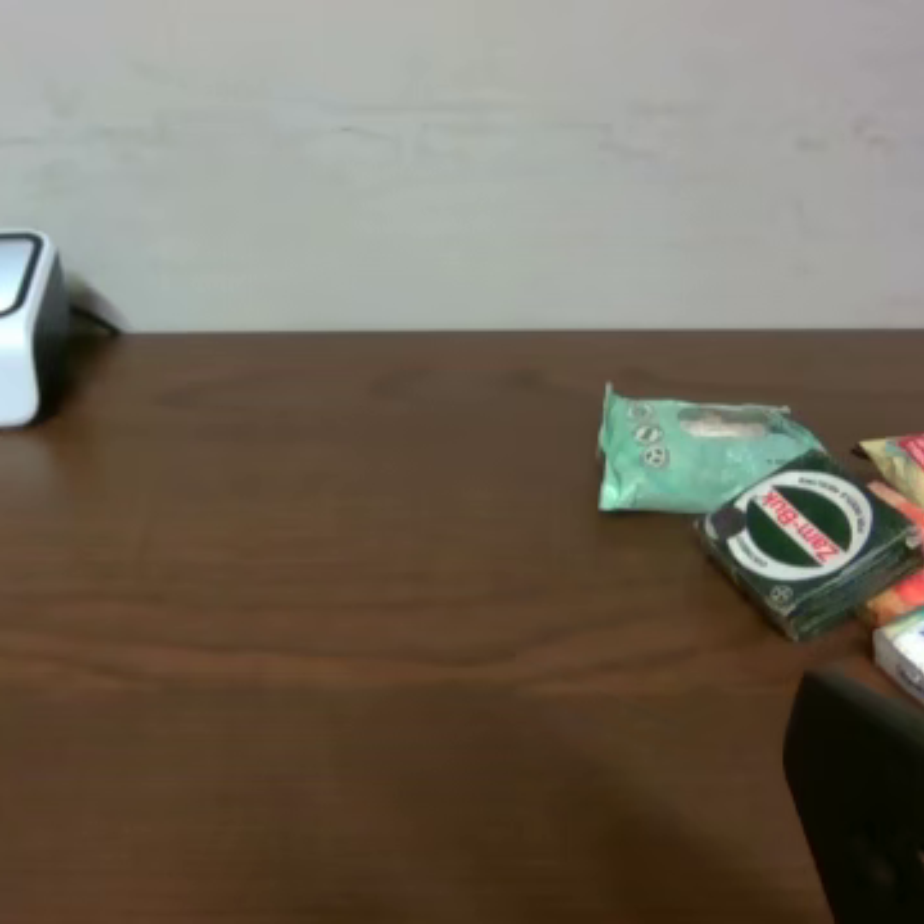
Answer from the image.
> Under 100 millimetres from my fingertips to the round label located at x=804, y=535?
no
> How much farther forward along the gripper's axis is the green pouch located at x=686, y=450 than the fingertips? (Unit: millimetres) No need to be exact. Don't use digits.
three hundred four millimetres
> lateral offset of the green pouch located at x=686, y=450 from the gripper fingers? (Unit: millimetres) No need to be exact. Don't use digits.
right by one hundred sixty-seven millimetres
